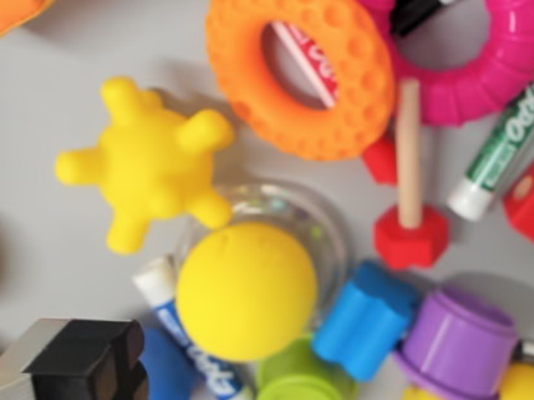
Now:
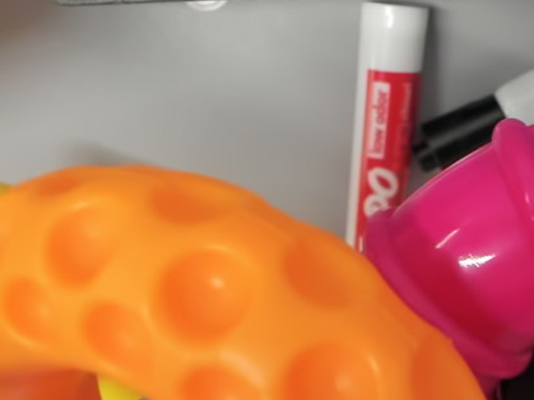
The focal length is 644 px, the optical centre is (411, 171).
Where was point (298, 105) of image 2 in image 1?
hidden
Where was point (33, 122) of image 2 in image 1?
[133, 47]
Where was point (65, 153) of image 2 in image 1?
[155, 66]
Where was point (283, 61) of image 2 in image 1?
out of view
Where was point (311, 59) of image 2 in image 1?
out of view
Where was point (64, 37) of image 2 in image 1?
out of view
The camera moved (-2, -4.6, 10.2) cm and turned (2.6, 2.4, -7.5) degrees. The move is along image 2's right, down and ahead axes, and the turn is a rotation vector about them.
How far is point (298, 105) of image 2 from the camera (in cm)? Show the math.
Same point in image 1: hidden, so can't triangulate
Depth ~ 19.4 cm
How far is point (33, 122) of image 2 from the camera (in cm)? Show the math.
Same point in image 1: (133, 47)
Lens distortion: small
With the camera's turn undone = (133, 47) rotated by (-2.6, -2.4, 7.5) degrees = (120, 38)
Parallax in x = 120 - 33 = 87 px
Pixels from centre = 120 - 411 = -291 px
Depth = (focal length * move right - pixels from centre * move ahead) / parallax = (644 * (-2) - (-291) * 10.2) / 87 = (-1288 - (-2968.2)) / 87 = 1680.2 / 87 = 19.3 cm
